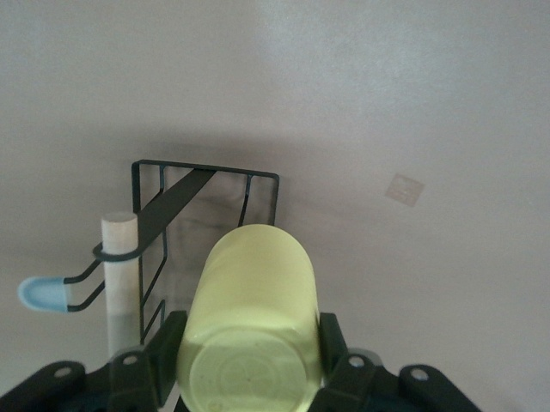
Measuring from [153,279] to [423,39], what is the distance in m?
0.324

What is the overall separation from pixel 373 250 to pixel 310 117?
0.139m

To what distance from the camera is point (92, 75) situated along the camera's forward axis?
0.279 meters

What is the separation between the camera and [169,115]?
28.7 cm

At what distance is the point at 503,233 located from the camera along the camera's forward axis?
31.0cm

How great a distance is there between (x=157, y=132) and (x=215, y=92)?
0.206ft

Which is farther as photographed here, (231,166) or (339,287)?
(339,287)

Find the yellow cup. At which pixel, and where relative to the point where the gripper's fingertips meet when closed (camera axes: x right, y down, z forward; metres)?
(253, 282), offset (0.001, -0.029, -0.029)

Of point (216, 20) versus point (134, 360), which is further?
point (216, 20)

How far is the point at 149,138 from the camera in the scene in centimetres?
29.4

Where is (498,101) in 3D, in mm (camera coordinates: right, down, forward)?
(185, -88, 275)

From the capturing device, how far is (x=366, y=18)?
0.260m

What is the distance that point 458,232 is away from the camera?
1.022 feet

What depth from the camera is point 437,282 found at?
0.328 m

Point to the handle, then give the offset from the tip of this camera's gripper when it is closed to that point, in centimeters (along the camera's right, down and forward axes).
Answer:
(118, 275), offset (-6.0, -2.9, -1.7)

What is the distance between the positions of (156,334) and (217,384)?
0.033m

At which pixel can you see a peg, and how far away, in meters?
(43, 295), 0.181 meters

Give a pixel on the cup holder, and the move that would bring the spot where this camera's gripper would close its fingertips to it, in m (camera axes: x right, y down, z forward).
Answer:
(206, 171), offset (-0.052, -0.092, 0.134)

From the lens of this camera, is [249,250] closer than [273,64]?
Yes

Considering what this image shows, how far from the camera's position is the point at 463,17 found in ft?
0.845

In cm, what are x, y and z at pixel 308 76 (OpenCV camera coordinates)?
(2.6, -10.8, 27.4)
